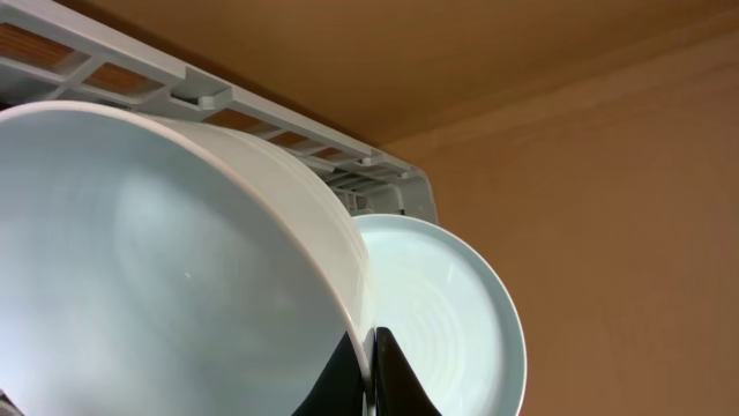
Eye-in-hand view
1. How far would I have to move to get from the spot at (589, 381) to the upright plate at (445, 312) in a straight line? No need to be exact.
approximately 244mm
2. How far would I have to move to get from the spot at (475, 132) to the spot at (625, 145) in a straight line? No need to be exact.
approximately 158mm
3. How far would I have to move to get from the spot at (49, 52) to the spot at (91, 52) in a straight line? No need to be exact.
approximately 16mm
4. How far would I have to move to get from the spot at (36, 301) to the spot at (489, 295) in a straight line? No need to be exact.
approximately 233mm
